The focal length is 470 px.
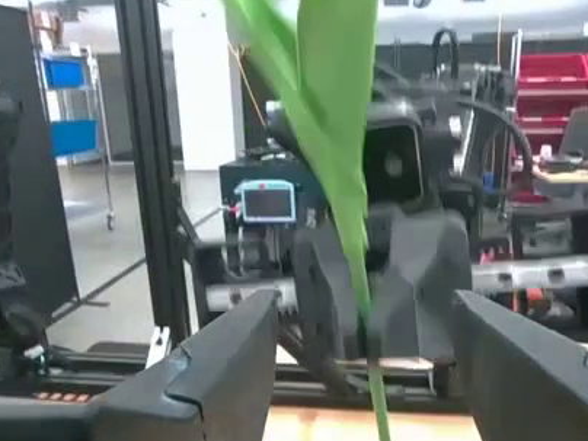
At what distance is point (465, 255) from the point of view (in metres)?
0.185

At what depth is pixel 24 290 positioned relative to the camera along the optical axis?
2.191 ft

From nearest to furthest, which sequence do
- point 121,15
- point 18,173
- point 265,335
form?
point 265,335
point 121,15
point 18,173

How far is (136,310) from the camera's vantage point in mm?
2959

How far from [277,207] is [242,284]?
2.429 m

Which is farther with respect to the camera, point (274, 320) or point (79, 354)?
point (79, 354)

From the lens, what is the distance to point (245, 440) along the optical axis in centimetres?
7.9

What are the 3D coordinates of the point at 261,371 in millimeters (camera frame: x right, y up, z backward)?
(-6, -28, -88)

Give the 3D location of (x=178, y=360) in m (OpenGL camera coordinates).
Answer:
(-0.017, -0.021, -0.070)

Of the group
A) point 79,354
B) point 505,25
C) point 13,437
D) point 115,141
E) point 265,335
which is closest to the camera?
point 13,437

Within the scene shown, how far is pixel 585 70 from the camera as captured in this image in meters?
3.853

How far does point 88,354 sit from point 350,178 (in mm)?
721

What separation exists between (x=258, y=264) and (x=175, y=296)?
39.4 cm

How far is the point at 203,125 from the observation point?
185.29 inches

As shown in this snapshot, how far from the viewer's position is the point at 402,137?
213 mm

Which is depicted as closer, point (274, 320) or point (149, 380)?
point (149, 380)

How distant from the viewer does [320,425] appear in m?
0.567

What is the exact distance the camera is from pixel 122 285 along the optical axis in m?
3.379

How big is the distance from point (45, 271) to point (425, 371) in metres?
2.750

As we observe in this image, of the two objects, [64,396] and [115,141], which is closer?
[64,396]

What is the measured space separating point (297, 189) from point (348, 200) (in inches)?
98.83

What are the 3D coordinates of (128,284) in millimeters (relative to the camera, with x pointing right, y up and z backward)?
(-1165, -454, -3401)

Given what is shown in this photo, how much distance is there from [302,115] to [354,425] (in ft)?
1.745
